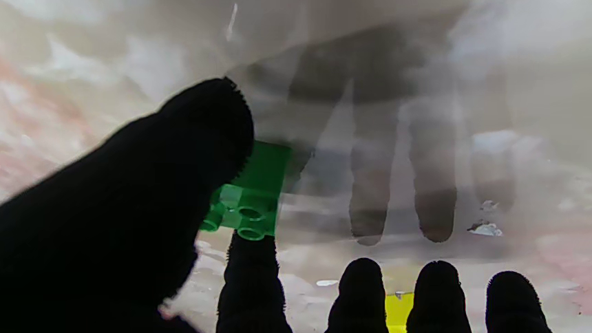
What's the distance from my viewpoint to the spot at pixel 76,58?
11.0 centimeters
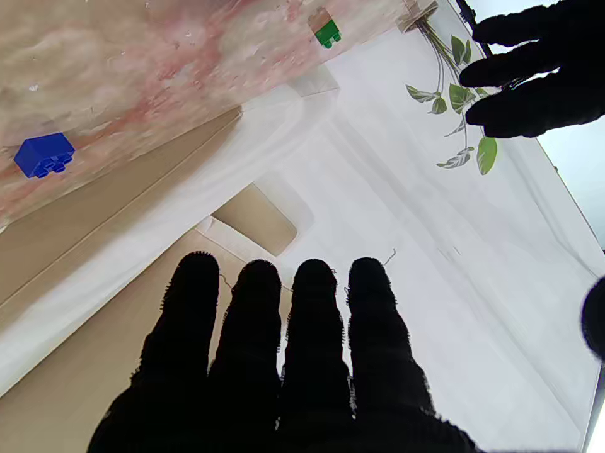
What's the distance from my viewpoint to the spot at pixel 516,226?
92.3 centimeters
